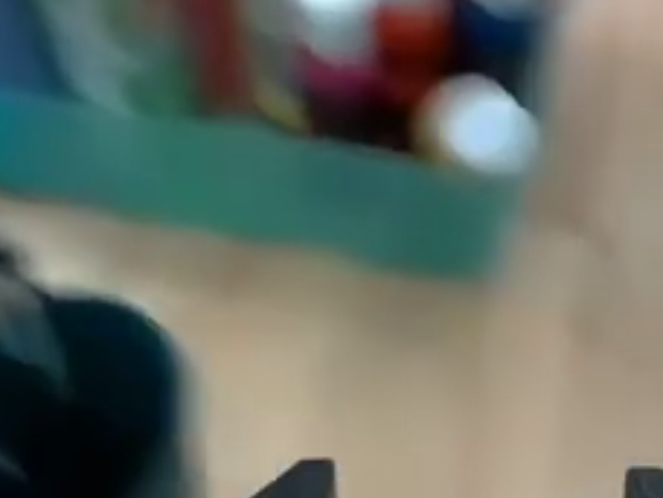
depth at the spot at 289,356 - 36.7 centimeters
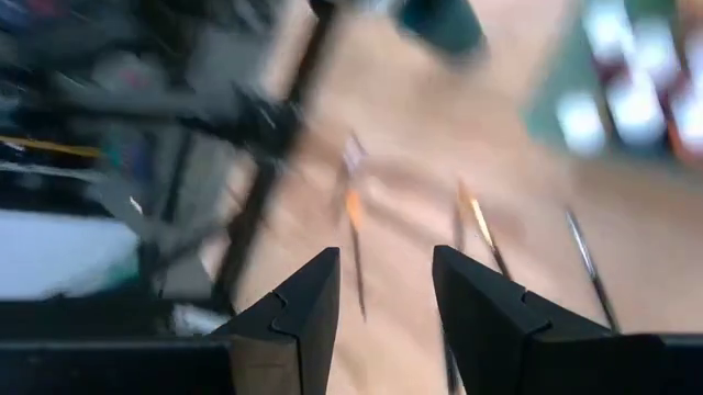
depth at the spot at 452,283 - 8.8 centimeters
